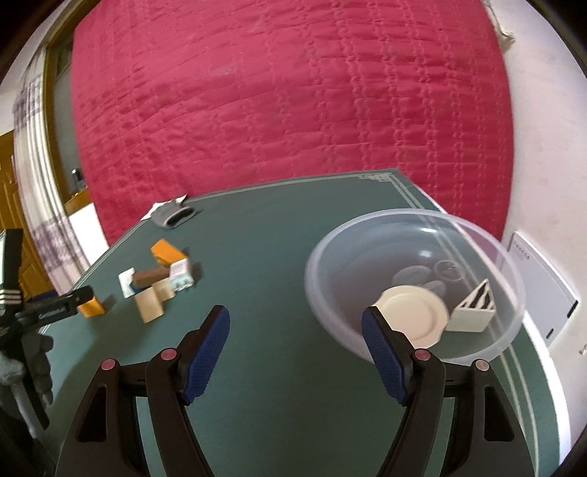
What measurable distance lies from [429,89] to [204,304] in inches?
28.08

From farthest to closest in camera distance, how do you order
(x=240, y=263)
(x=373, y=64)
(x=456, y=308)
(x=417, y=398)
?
1. (x=373, y=64)
2. (x=240, y=263)
3. (x=456, y=308)
4. (x=417, y=398)

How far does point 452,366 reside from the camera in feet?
0.207

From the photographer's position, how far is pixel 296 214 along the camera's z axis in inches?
15.81

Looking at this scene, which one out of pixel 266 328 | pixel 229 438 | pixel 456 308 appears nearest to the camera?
pixel 229 438

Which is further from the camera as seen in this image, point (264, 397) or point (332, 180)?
point (332, 180)

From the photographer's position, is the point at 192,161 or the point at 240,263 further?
the point at 192,161

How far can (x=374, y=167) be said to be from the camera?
569 millimetres

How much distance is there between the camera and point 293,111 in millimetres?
517

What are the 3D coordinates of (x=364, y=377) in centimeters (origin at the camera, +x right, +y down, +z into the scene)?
(5.3, 9.6, 14.5)

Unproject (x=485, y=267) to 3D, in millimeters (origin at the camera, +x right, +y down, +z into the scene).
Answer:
(228, 23, 196)

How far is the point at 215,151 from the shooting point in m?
0.588

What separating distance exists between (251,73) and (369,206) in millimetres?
467

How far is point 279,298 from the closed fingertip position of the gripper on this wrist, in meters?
0.108

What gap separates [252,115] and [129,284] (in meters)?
0.509

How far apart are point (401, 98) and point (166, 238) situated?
672mm

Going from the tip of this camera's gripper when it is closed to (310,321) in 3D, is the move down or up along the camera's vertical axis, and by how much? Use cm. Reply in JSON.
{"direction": "down", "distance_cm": 3.1}

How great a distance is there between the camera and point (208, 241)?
0.377 metres

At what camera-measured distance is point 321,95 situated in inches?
19.05

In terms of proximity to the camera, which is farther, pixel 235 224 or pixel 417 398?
pixel 235 224

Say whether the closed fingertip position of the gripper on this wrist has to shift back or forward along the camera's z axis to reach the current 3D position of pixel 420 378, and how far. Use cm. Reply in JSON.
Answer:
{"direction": "back", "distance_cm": 7.1}

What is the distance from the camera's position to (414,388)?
56 mm

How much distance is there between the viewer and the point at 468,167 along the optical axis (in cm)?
50.8

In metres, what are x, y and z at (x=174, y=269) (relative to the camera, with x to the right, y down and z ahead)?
(-0.164, 0.029, 0.279)

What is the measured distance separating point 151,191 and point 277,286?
674 mm

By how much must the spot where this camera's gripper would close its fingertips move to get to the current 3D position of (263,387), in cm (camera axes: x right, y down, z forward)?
(-2.5, 7.2, 2.3)

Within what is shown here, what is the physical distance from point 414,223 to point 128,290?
0.428 meters
